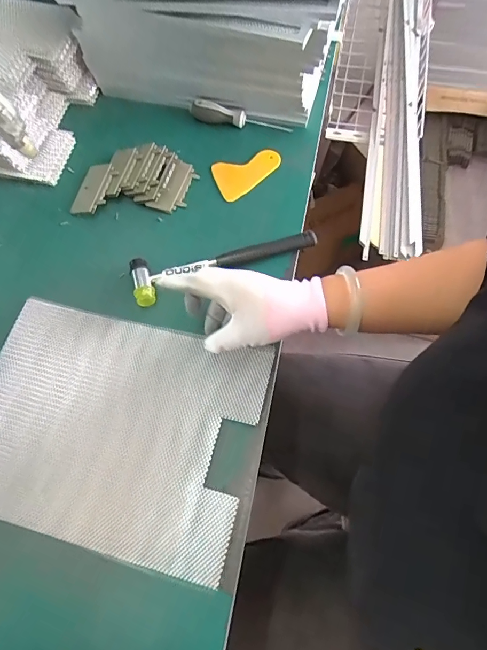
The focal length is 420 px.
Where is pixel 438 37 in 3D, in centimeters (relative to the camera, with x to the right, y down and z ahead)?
(64.0, -94.2, 136.9)

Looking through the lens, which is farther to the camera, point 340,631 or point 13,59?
point 13,59

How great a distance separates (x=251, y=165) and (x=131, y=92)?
0.245 metres

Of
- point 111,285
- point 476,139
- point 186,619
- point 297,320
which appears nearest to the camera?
point 297,320

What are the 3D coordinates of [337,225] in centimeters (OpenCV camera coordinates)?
(28.1, -29.7, 124.6)

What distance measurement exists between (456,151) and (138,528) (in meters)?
1.127

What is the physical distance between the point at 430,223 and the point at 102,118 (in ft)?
2.525

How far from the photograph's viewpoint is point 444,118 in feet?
3.497

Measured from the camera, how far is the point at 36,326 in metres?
0.518

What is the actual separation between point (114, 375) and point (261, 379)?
0.181m

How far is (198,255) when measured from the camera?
1.964 ft

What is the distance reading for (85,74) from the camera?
64.9 cm

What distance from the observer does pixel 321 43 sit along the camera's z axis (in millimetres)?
512

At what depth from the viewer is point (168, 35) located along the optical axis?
533mm

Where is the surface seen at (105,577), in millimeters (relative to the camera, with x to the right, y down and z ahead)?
(-157, 288, 476)

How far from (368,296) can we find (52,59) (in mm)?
565

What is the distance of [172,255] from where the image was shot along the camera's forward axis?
588mm

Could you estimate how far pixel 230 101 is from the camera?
2.067 ft

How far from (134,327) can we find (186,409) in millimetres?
123

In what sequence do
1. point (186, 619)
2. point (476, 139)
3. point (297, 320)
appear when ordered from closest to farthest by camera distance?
point (297, 320) < point (186, 619) < point (476, 139)

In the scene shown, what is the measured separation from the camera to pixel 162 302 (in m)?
0.535

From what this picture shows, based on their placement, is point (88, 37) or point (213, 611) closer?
point (213, 611)

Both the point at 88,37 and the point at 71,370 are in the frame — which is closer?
the point at 71,370
